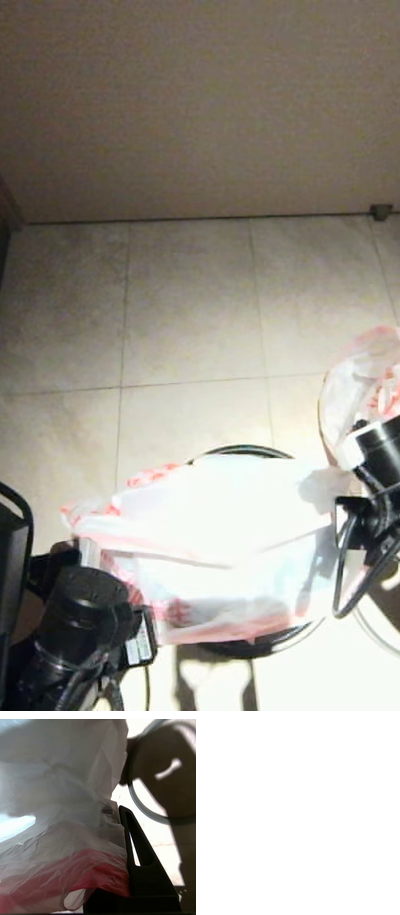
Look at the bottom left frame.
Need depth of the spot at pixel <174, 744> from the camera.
The spot at pixel <174, 744> appears at a camera distance of 368mm.

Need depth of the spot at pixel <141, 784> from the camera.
The spot at pixel <141, 784> appears at a camera distance of 411mm.

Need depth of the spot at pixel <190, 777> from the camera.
The spot at pixel <190, 777> appears at a camera distance of 395mm.

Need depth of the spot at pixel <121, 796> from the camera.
The spot at pixel <121, 796> appears at a camera distance of 428mm.

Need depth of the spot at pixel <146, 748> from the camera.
The spot at pixel <146, 748> appears at a camera distance of 377mm.

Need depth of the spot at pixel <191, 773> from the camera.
The spot at pixel <191, 773> appears at a camera distance of 390mm.

